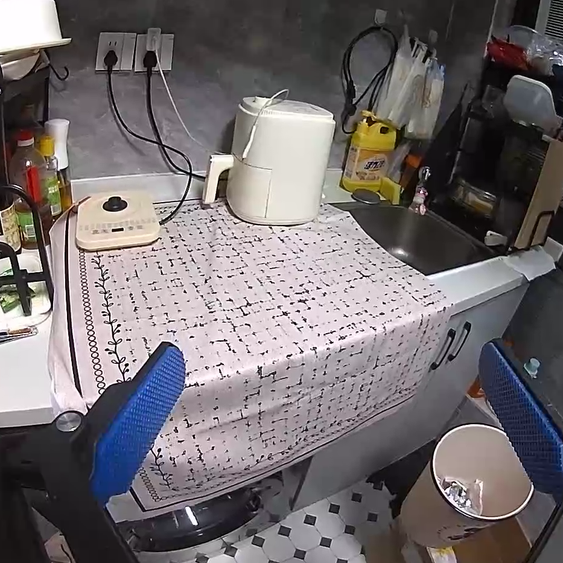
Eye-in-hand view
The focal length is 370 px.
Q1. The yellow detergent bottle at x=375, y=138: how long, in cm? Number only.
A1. 21.7

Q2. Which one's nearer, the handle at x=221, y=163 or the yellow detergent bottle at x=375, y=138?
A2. handle

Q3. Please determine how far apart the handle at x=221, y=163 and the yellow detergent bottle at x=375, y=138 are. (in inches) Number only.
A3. 18.9

